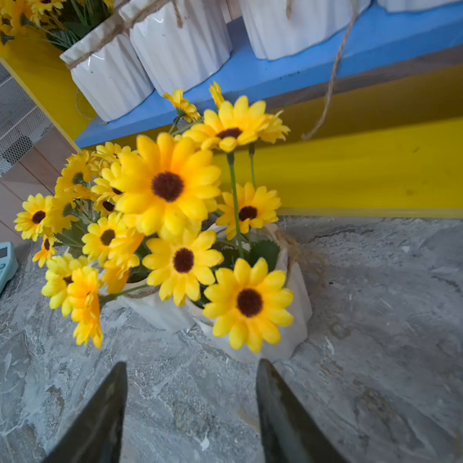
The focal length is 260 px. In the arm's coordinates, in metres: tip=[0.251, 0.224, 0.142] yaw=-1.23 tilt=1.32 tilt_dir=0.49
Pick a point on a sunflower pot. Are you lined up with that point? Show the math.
Sunflower pot: at (179, 36)
Going straight down, the gripper lands at: (291, 445)
Gap right in the image ~ 0.014 m (measured parallel to the ground, though from here the point appears left of the landing spot)
Gap up in the image ~ 0.252 m
Image right, in the arm's axes = (cos(yaw), sin(yaw)) = (cos(-1.23), sin(-1.23)) = (0.334, -0.942)
Image up, in the arm's axes = (-sin(yaw), cos(yaw)) = (0.942, 0.334)
Move = gap right * image right + gap up * image up = 0.014 * (0.334, -0.942) + 0.252 * (0.942, 0.334) = (0.242, 0.071) m
New position = tip + move = (0.251, 0.224) + (0.242, 0.071) = (0.493, 0.295) m
Length of the move = sqrt(0.242**2 + 0.071**2) = 0.252 m
Lined up (within 0.02 m)? 0.252 >= 0.02, so no
